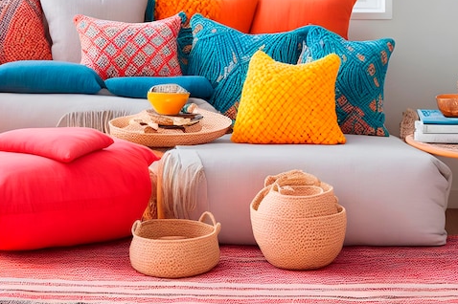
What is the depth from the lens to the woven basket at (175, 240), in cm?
246.9
